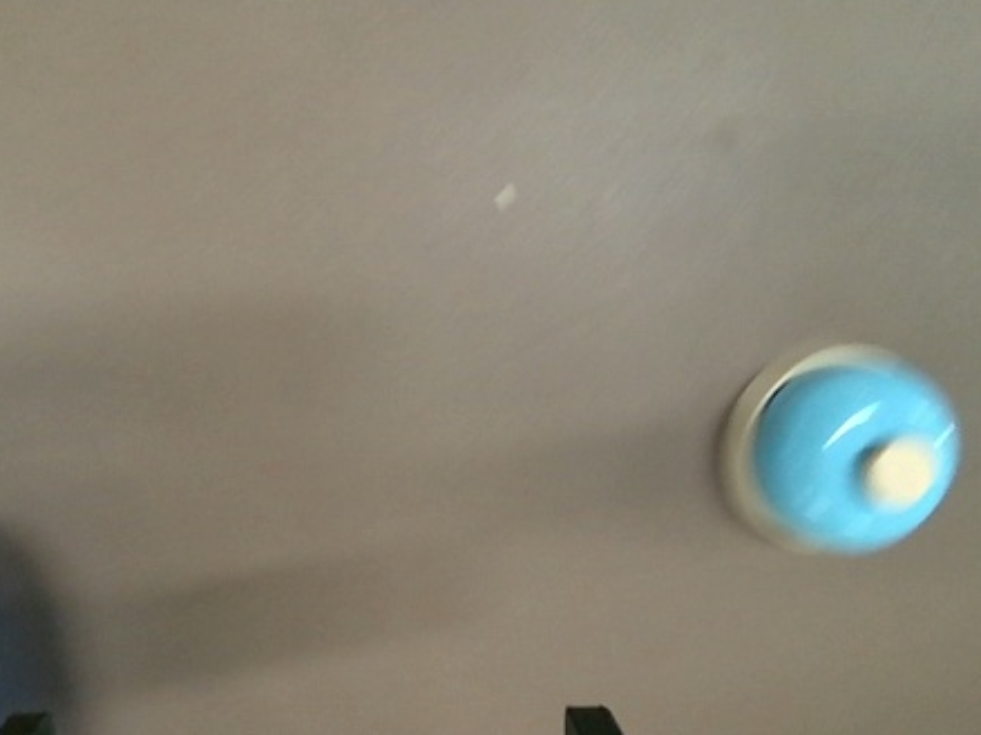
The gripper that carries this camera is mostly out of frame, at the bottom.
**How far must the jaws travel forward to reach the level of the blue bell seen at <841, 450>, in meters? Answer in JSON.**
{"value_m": 0.088}

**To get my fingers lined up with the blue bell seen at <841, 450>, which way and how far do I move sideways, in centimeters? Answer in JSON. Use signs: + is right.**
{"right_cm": 14.9}

